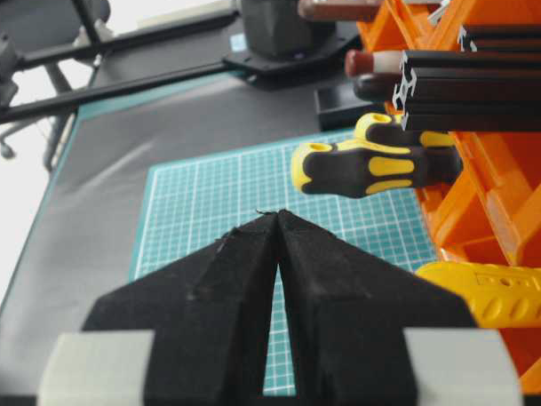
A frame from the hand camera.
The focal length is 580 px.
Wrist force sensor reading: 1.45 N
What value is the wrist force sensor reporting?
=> The wrist force sensor is reporting 1.45 N.
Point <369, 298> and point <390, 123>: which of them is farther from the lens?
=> point <390, 123>
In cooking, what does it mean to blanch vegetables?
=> Blanching means briefly boiling vegetables and then cooling them quickly in cold water.
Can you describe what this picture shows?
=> A gripper's dark fingers point toward a desk with a green gridded mat, beside an orange rack holding yellow-and-black tool handles and dark metal bars.
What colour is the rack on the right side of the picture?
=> The rack is orange.
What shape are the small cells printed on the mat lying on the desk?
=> The cells on the mat are square.
